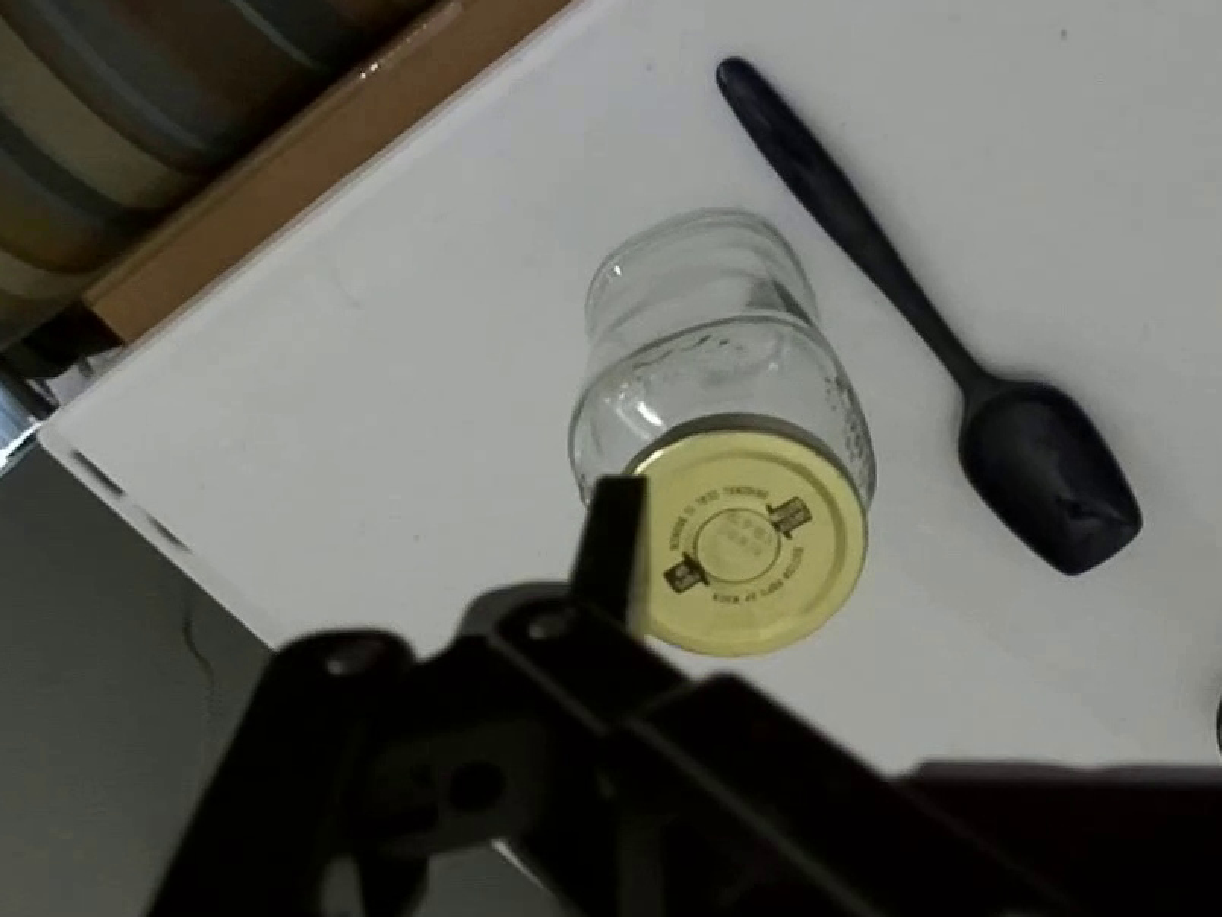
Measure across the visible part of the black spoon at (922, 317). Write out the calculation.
Actual size ≈ 24.8 cm
Edge pixels: (720, 64), (1112, 555)
Apparent size = √((1112 − 720)² + (555 − 64)²) = 628 px
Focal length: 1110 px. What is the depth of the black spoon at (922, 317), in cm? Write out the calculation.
Depth = focal length × actual size ÷ apparent size = 1110 × 24.8 ÷ 628 = 43.8 cm
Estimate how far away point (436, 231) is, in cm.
41.7
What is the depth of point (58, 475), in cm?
98.2
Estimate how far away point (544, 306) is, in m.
0.431
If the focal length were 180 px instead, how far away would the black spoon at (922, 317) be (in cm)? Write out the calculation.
Depth = focal length × actual size ÷ apparent size = 180 × 24.8 ÷ 628 = 7.1 cm
